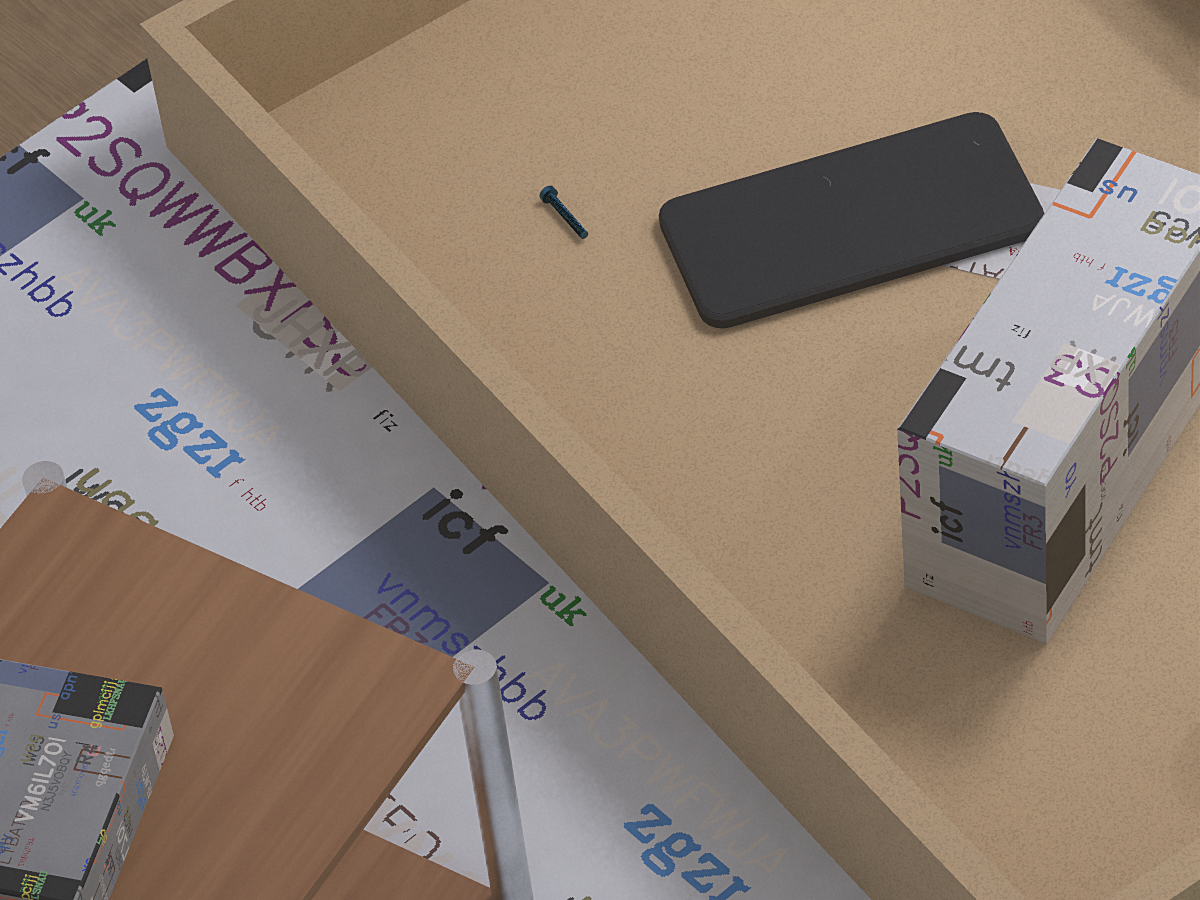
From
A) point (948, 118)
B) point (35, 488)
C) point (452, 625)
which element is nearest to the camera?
point (35, 488)

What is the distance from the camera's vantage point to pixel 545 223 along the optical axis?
197.0 centimetres

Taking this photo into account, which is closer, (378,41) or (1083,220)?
(1083,220)

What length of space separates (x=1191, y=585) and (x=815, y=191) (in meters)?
0.251

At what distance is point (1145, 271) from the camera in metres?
1.798

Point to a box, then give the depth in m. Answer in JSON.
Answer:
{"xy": [1058, 397], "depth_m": 1.762}

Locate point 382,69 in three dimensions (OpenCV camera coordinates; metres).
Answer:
(-0.094, -0.164, 2.034)

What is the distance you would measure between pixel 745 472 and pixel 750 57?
229 millimetres

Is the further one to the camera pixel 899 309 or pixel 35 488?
pixel 899 309

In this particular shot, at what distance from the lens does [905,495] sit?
1788 mm

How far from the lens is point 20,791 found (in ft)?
5.205

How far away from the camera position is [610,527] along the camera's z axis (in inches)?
70.13

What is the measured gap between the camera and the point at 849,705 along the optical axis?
1.800 metres

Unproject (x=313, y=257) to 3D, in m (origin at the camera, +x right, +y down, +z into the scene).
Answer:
(-0.117, -0.078, 1.923)

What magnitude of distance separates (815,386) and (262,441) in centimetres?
22.5

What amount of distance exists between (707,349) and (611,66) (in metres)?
0.167

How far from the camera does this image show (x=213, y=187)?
1.991m

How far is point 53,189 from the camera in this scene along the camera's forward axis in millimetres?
2009
